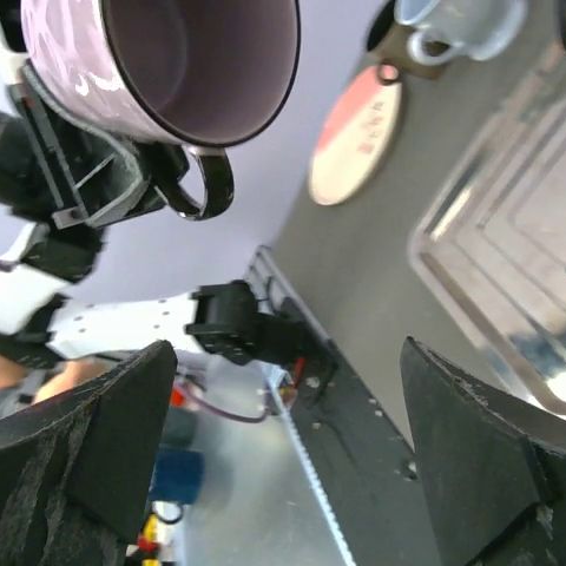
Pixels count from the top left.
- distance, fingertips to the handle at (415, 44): 394 millimetres
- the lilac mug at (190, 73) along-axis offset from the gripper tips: 146 millimetres
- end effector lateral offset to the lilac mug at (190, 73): Left: 50 millimetres
